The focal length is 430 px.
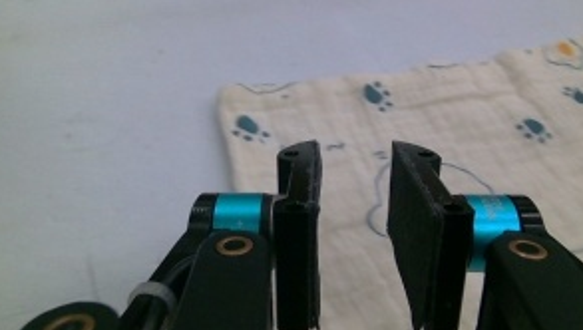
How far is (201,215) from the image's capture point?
3.34 inches

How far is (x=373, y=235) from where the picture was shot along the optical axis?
0.167 metres

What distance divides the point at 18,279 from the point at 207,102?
100 mm

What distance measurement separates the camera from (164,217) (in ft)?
0.540

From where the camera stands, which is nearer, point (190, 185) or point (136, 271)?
point (136, 271)

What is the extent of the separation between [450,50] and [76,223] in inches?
8.04

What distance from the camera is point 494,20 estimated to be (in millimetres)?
260

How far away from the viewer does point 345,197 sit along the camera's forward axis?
0.176 meters

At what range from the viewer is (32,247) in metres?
0.154

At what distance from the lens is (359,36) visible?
0.238m

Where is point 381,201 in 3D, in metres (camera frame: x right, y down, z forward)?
(0.037, 0.015, 0.177)

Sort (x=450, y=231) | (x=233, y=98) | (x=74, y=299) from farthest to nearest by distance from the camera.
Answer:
1. (x=233, y=98)
2. (x=74, y=299)
3. (x=450, y=231)

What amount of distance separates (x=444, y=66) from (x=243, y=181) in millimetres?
131

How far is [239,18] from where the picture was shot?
0.780 ft

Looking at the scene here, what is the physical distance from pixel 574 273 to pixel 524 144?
15.9 cm

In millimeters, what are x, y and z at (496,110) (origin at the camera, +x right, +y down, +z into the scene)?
(105, -28, 214)

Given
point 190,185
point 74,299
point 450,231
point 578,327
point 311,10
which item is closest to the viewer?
point 578,327

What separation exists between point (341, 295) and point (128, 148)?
0.342 ft

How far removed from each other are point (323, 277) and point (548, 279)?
102mm

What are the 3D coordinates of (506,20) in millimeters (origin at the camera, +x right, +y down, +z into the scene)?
(135, -90, 261)

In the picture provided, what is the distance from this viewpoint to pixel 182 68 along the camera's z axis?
0.211 meters

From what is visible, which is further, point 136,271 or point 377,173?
point 377,173
